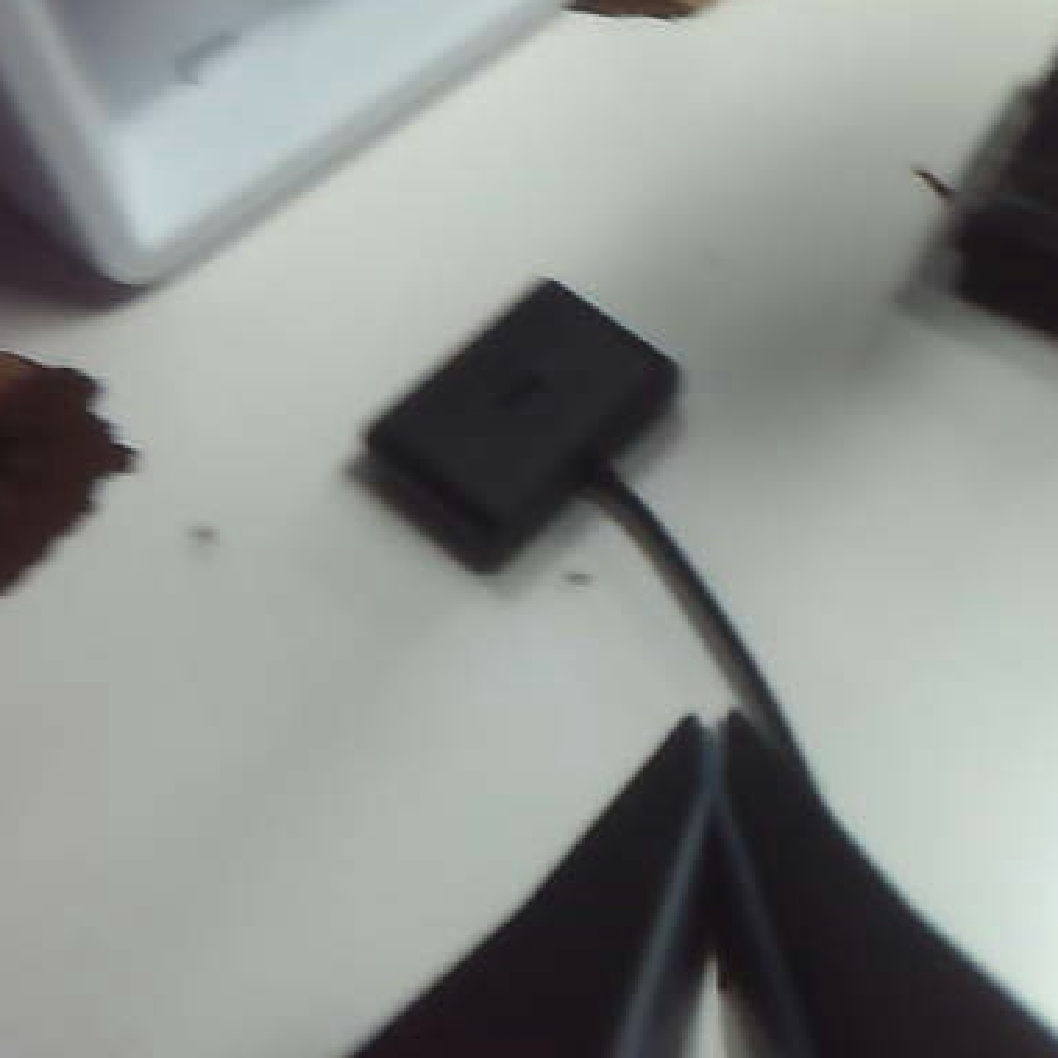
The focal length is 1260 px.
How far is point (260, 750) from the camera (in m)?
0.311
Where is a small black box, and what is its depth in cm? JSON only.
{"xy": [499, 438], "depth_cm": 33.3}
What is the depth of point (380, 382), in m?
0.368
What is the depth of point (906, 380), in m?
0.368
